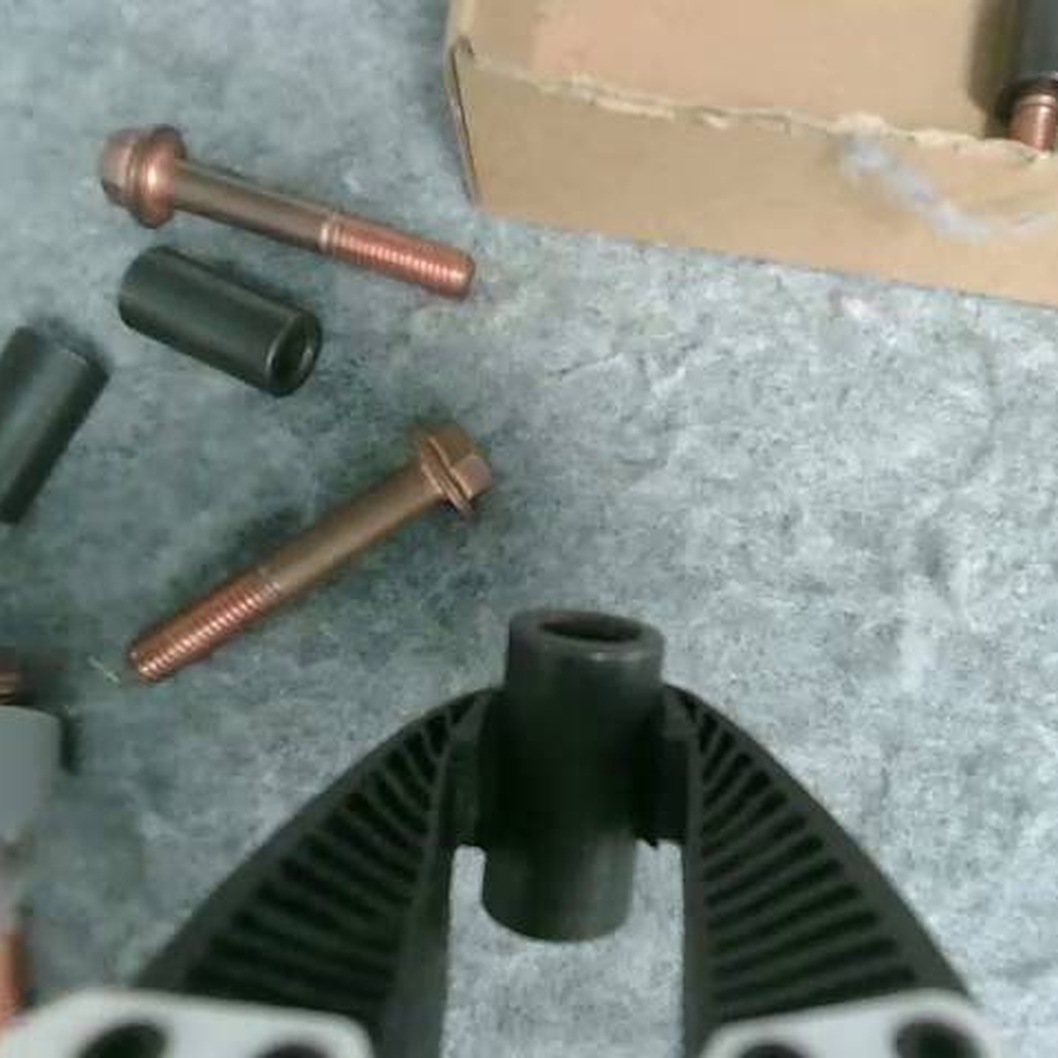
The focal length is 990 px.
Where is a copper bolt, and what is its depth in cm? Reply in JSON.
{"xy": [448, 472], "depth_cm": 18.9}
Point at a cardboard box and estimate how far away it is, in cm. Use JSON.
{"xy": [810, 133], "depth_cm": 16.8}
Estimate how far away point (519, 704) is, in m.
0.121
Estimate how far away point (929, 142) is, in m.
0.167
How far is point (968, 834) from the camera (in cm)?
18.8
